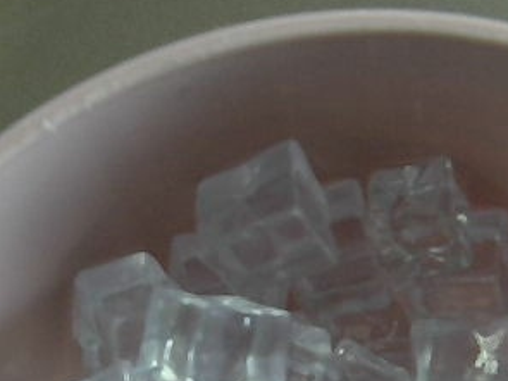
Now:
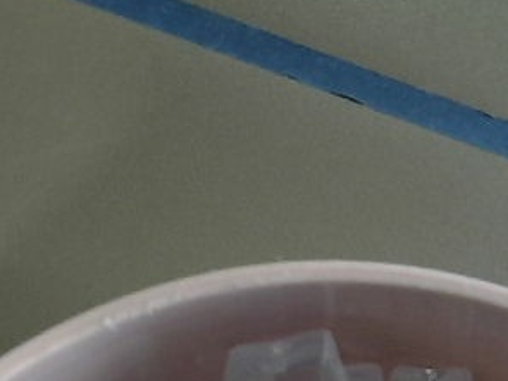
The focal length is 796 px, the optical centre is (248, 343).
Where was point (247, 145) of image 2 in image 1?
out of view
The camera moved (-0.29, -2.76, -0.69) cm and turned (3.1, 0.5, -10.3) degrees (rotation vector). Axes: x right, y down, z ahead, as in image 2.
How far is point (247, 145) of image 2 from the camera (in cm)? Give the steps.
Match in image 1: out of view, so can't triangulate
Depth ≈ 22.6 cm
